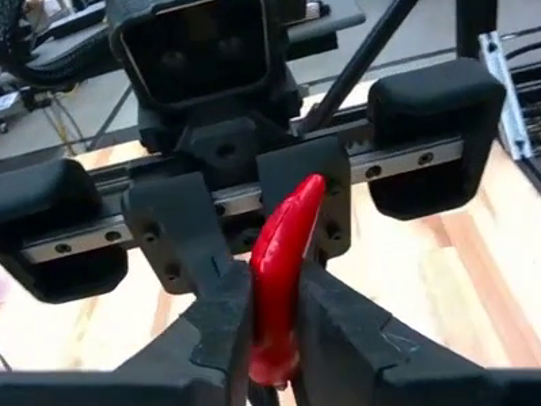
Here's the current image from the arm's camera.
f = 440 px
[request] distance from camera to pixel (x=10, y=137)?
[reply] Roughly 358.1 cm from the viewpoint.
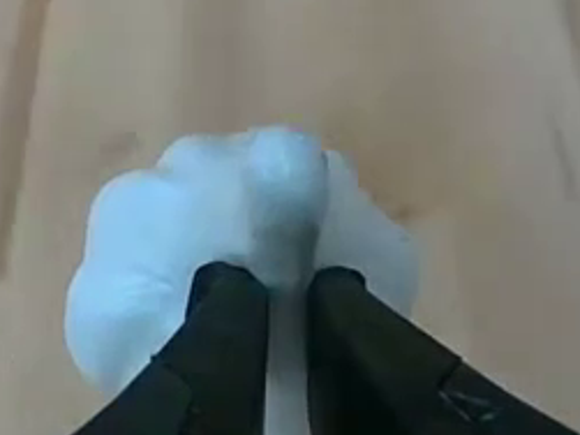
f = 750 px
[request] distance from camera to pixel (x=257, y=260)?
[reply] Roughly 10.8 cm from the viewpoint.
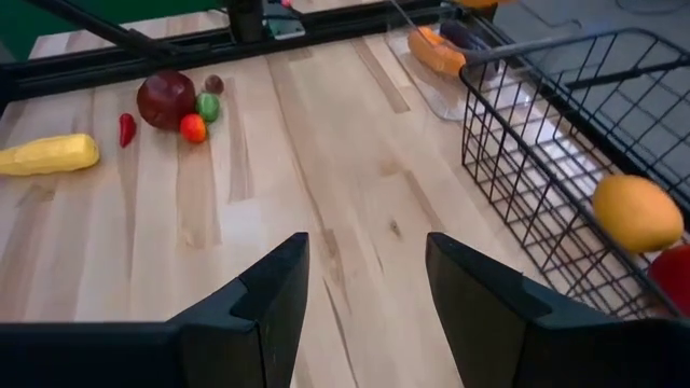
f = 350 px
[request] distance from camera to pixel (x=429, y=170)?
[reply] Roughly 40.5 cm from the viewpoint.
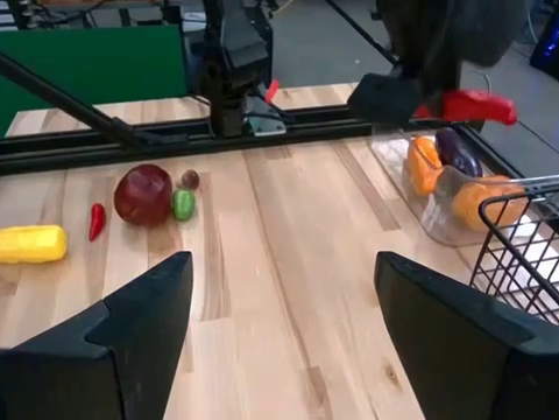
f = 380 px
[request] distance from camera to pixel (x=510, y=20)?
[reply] Roughly 30.1 cm from the viewpoint.
